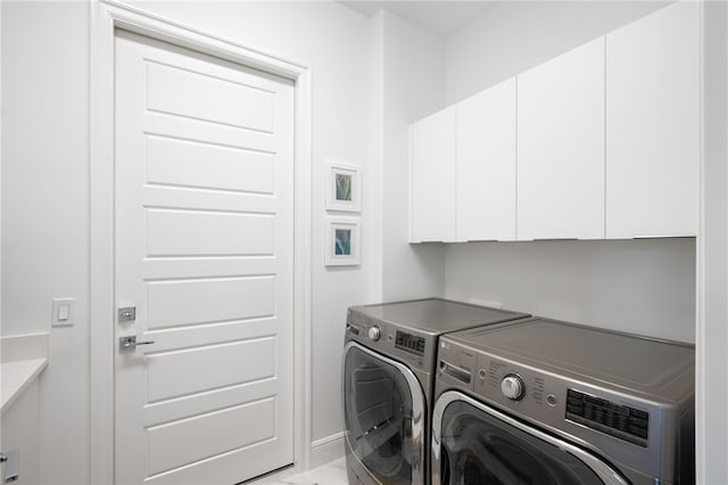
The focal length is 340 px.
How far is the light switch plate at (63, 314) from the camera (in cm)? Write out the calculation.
Edge pixels: (62, 298), (62, 326)
Physical size: about 11.8 cm
Apparent size = 326 - 298 = 28 px
Depth = focal length * physical size / apparent size = 340 * 11.8 / 28 = 143.3 cm
